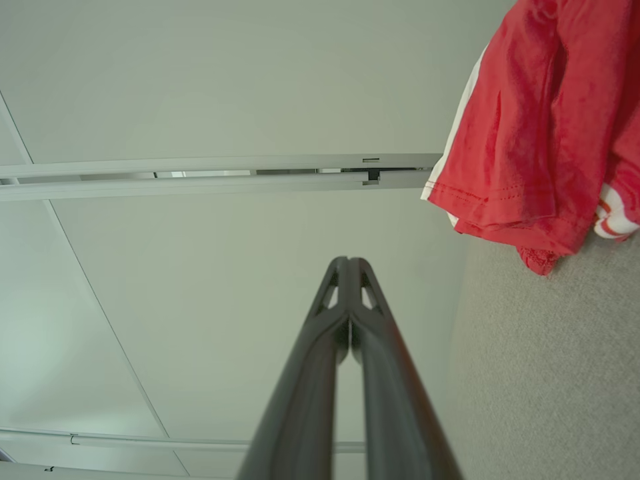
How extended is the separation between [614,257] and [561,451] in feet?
0.395

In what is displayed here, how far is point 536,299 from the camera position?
0.190m

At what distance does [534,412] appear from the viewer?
0.652ft

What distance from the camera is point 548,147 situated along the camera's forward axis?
13.1 centimetres

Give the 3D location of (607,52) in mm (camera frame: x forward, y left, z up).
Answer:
(101, -96, 63)

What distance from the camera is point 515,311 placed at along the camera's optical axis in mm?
214

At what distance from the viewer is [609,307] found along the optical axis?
138 mm

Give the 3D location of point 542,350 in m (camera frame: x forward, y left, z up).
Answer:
(0.187, -0.132, -0.066)

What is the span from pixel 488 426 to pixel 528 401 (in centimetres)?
9.0

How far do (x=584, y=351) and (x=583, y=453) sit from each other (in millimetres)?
55

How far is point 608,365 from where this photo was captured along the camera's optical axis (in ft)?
0.458

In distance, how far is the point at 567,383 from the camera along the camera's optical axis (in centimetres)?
16.6

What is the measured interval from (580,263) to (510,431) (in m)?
0.155

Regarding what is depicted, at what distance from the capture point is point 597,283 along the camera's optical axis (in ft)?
0.470

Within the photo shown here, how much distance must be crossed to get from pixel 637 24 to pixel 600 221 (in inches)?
2.67

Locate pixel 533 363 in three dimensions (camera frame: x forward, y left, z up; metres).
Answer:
(0.197, -0.133, -0.077)

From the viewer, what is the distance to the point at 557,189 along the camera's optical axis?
13.0cm

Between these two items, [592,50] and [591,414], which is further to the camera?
[591,414]

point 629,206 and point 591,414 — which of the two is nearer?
point 629,206
